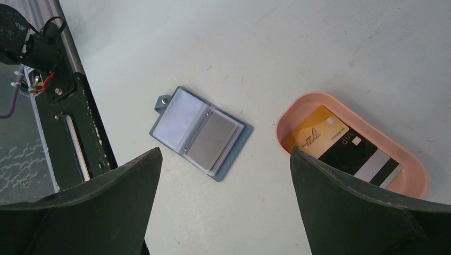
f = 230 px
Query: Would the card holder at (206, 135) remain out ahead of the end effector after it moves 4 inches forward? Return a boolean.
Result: true
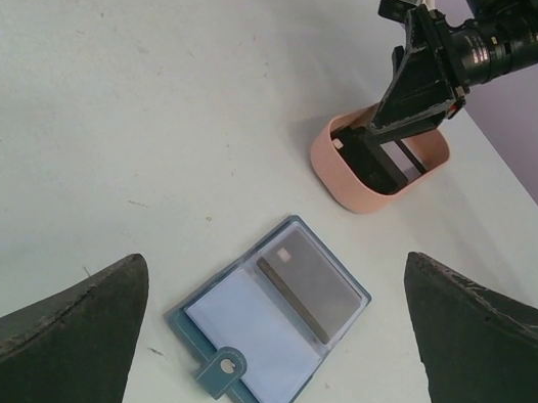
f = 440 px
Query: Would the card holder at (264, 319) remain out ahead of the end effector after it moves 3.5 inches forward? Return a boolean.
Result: false
